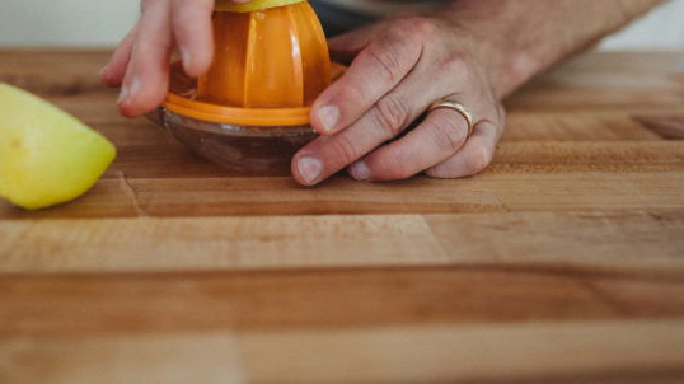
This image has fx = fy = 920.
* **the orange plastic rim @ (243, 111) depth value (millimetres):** 454
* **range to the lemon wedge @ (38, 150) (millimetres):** 421
